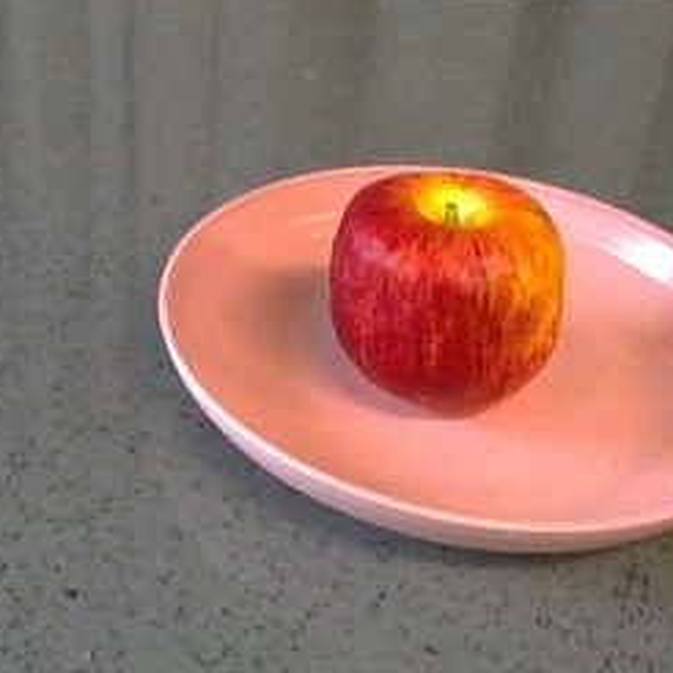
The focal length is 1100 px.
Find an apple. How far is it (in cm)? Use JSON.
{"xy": [451, 289], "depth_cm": 30.2}
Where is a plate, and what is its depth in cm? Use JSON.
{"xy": [646, 391], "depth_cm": 34.9}
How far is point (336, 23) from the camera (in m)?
0.675
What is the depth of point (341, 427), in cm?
33.5
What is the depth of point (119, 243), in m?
0.437
